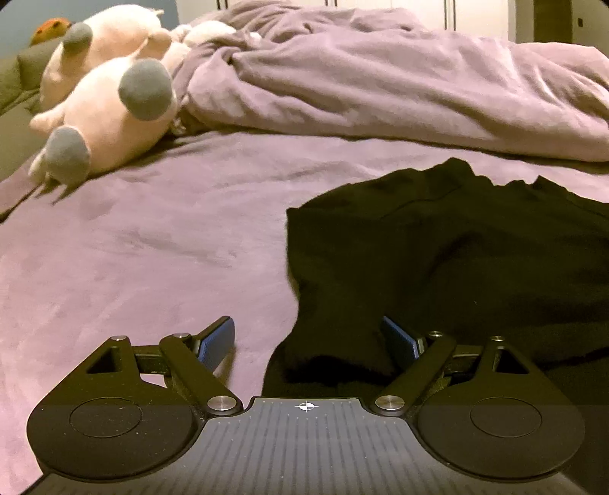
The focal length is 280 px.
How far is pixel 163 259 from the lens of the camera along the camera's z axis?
238mm

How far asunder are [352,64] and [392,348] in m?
0.423

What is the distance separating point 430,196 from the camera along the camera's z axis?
0.780 ft

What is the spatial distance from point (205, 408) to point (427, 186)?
0.829 ft

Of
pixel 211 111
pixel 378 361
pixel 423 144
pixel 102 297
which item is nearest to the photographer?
pixel 378 361

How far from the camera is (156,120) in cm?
42.5

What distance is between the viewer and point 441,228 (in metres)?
0.204

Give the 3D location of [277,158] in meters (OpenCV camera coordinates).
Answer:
(-0.035, -0.120, 0.352)

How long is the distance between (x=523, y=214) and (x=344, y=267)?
0.190 m

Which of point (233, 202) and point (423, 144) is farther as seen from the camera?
point (423, 144)

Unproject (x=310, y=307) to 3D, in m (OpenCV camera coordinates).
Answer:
(0.003, 0.033, 0.164)

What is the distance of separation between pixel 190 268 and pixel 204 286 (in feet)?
0.092

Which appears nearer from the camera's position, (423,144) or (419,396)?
(419,396)

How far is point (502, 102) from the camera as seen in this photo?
299mm

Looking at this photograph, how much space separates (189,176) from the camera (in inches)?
14.09

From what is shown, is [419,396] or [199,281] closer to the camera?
[419,396]

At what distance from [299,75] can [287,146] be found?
143 mm

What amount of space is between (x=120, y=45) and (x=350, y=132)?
510 millimetres

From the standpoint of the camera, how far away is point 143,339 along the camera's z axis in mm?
175

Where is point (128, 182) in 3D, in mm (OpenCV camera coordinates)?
(-284, -111, 385)

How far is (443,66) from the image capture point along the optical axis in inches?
13.80

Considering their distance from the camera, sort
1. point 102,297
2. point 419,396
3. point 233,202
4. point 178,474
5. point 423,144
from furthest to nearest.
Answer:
point 423,144 → point 233,202 → point 102,297 → point 419,396 → point 178,474

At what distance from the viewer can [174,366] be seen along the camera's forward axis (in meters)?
0.076
